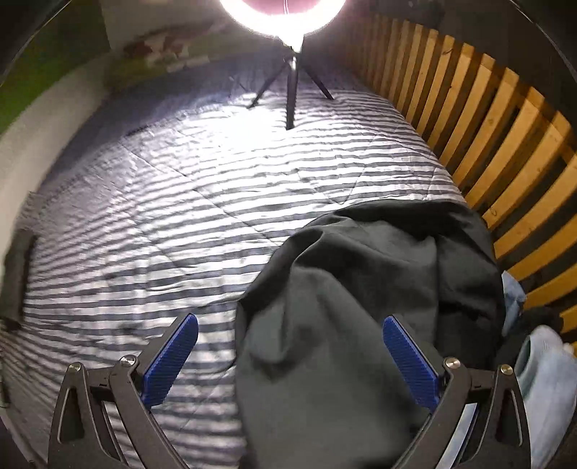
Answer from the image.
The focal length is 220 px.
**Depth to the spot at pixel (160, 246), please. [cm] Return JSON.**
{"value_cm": 27}

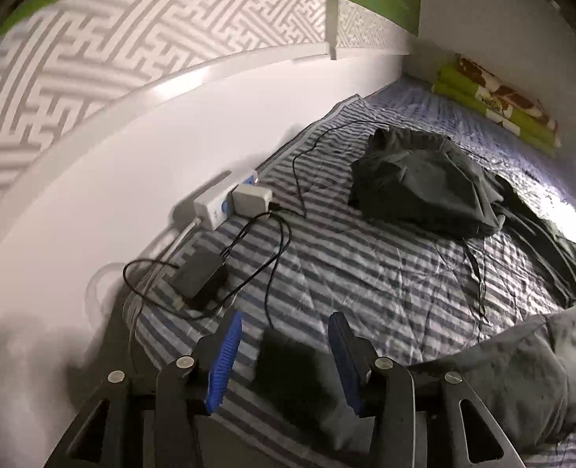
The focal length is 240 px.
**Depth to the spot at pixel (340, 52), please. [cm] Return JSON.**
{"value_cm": 39}

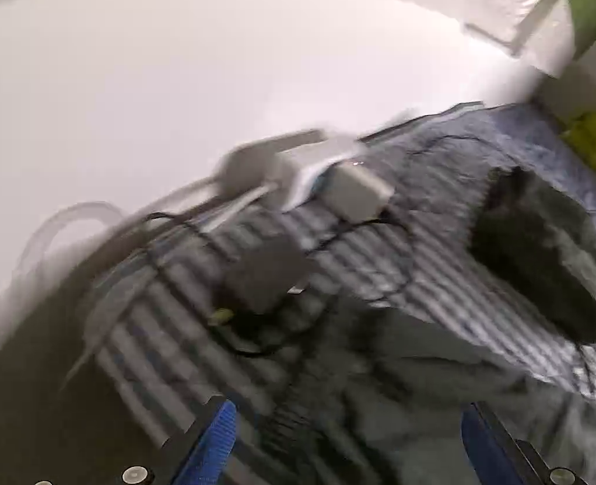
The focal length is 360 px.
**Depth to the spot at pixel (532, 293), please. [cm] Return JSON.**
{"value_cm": 34}

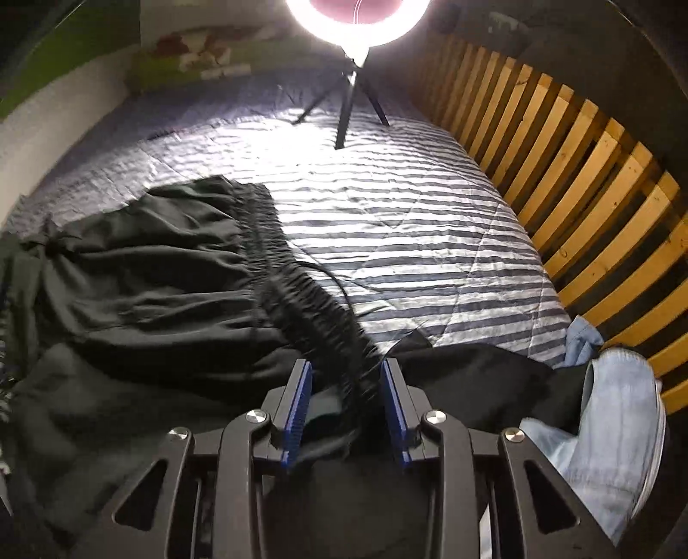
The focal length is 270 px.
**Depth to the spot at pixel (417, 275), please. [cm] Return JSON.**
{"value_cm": 28}

